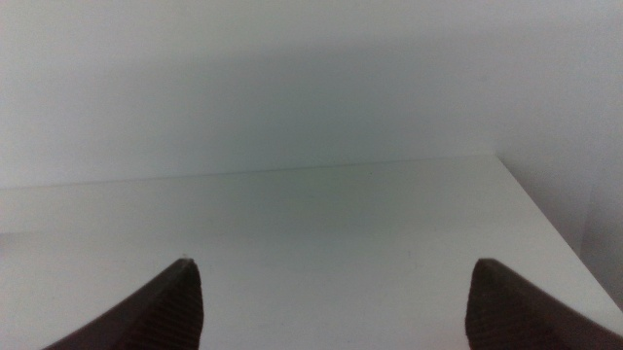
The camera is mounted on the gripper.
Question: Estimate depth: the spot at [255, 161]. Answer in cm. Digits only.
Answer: 65.3

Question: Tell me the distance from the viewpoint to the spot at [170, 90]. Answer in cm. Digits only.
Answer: 60.6

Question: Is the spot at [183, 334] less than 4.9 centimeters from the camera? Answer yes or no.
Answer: no

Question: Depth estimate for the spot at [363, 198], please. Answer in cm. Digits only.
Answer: 54.3

